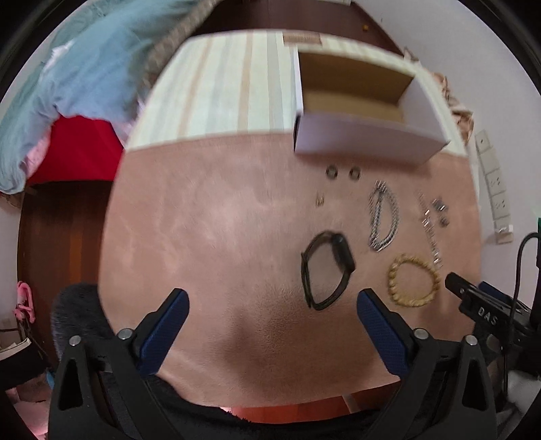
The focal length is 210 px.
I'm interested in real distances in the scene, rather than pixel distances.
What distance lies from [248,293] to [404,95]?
0.35 metres

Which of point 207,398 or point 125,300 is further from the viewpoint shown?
point 125,300

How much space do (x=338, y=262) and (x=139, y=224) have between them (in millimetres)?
234

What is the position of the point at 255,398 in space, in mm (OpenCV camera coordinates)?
(-19, 194, 181)

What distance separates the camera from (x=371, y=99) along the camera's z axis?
0.24 meters

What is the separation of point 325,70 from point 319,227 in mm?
207

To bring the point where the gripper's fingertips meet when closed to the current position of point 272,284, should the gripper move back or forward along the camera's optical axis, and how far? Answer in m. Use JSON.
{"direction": "forward", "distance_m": 0.073}

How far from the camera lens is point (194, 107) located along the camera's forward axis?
0.24 m

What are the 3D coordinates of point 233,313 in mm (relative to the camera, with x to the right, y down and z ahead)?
(-40, 86, 199)

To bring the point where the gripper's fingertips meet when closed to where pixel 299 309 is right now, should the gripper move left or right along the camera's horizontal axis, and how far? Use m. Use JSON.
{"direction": "right", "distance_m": 0.028}

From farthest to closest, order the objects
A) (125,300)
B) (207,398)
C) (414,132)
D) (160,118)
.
1. (160,118)
2. (125,300)
3. (207,398)
4. (414,132)

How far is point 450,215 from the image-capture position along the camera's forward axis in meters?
0.21

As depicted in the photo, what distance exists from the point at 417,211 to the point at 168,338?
27.8 centimetres

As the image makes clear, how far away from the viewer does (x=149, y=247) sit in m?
0.21

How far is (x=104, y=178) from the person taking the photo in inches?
19.33

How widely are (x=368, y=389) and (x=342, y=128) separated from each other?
30.3cm

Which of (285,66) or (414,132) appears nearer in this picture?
(414,132)

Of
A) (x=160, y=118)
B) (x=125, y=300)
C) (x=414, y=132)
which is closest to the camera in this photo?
(x=414, y=132)

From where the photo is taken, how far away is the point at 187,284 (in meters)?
0.20

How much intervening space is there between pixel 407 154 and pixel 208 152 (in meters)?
0.24

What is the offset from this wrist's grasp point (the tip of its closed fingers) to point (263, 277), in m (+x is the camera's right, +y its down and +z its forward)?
(-0.008, 0.012, 0.075)

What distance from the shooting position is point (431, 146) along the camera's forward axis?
17.2cm

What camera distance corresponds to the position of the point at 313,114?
0.519 ft

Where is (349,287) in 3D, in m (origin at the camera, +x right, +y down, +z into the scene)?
(0.081, 0.061, 0.202)

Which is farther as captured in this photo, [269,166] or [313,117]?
[269,166]

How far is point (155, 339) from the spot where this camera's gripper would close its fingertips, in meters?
0.08

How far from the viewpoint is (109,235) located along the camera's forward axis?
0.21 meters
